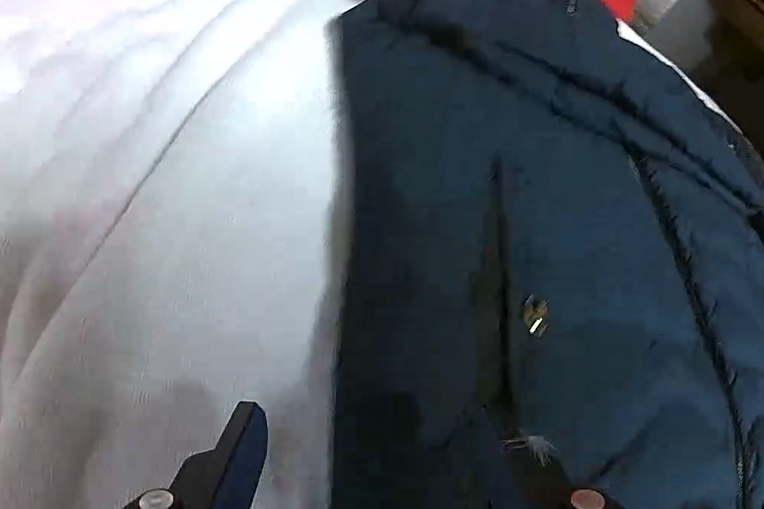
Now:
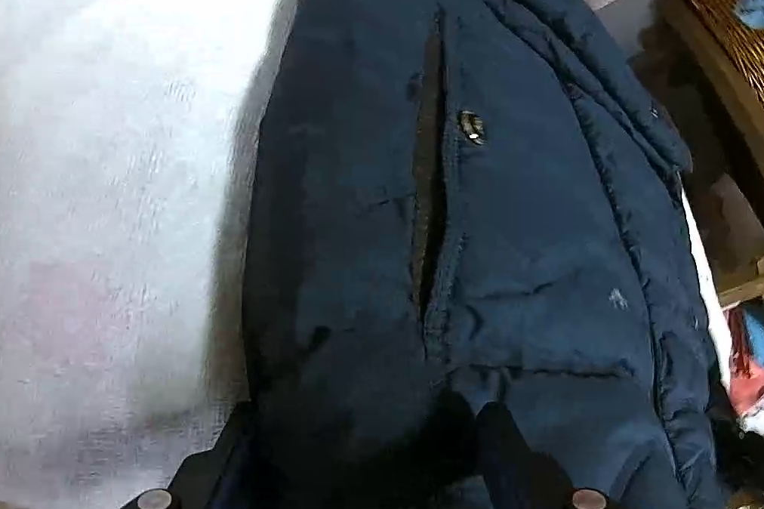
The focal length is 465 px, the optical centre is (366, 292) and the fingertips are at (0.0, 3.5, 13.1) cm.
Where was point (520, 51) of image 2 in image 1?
[585, 147]
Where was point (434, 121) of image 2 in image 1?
[498, 322]
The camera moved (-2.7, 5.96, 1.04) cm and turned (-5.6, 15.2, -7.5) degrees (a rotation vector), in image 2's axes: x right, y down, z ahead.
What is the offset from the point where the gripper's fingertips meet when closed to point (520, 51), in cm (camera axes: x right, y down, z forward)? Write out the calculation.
Match in image 1: (585, 147)
Lens distortion: too large to triangulate
Estimated depth ≈ 26.2 cm
Right of the camera ≈ 10.0 cm
Down from the camera ≈ -15.7 cm
Offset = (right, down, depth) - fingertips = (10.0, -15.7, 26.2) - (0.0, 3.5, 13.1) = (10.0, -19.2, 13.1) cm
Between the fingers? no
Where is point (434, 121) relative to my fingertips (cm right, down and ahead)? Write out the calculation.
Match in image 1: (498, 322)
Lens distortion: small
With the camera's turn undone = (498, 322) rotated by (5.6, -15.2, 7.5) degrees = (369, 284)
Disparity in y = 284 - 121 = 163 px
Pixels from centre = 284 - 292 = -8 px
Depth = (focal length · move down - pixels from centre · move ahead) / disparity = (465 · 5.96 - (-8) · 1.04) / 163 = (2771.4 - (-8.32)) / 163 = 2779.72 / 163 = 17.1 cm
Right of the camera ≈ 2.6 cm
Down from the camera ≈ -6.6 cm
Offset = (right, down, depth) - fingertips = (2.6, -6.6, 17.1) - (0.0, 3.5, 13.1) = (2.6, -10.1, 4.0) cm
Between the fingers? no
